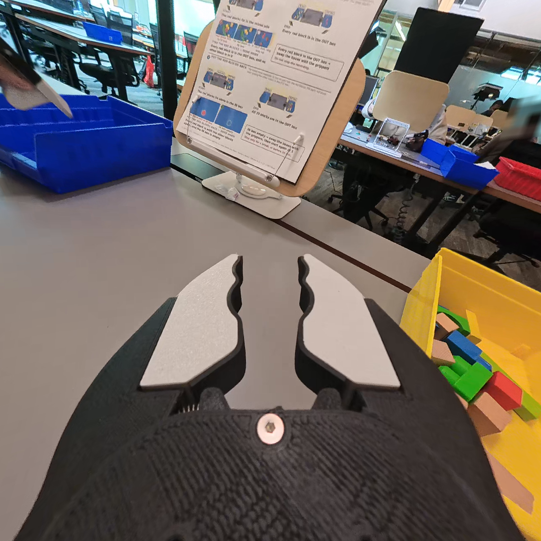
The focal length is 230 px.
What is the distance between the spot at pixel [458, 126] and the spot at pixel [142, 137], measured point to point, in cm?

400 centimeters

Depth estimate for the spot at pixel [458, 126], please. Measure in cm.

295 centimeters

Say the depth of the spot at pixel [252, 400]. Measure in cm.

23 centimeters

What is the distance between the camera and the spot at pixel [230, 8], in cm?

41 centimeters

Which one is closer up, the spot at pixel [10, 177] or the spot at pixel [466, 172]?

the spot at pixel [10, 177]

Which of the spot at pixel [142, 137] or the spot at pixel [474, 191] is the shorter distance from the camera?

the spot at pixel [142, 137]

In the actual world, the spot at pixel [10, 177] is how far from the spot at pixel [474, 191], in cm?

179 centimeters

Any idea how far the spot at pixel [252, 400] is from the spot at pixel [466, 172], in cm?

154 centimeters

